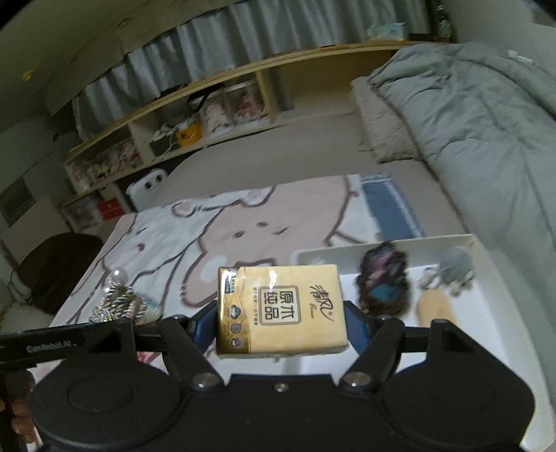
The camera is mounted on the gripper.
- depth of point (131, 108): 127cm
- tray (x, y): (487, 313)
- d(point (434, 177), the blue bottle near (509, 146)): can't see any blue bottle
